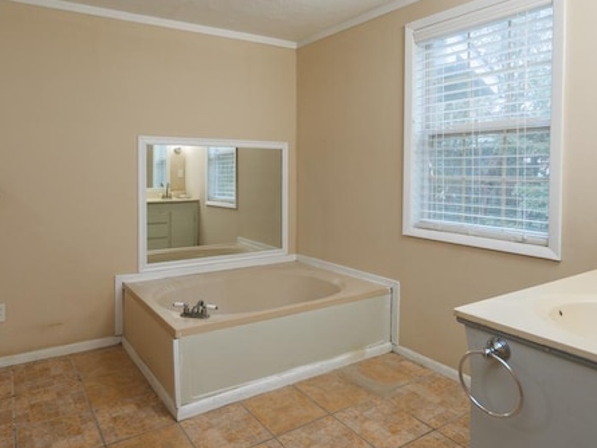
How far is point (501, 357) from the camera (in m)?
1.055
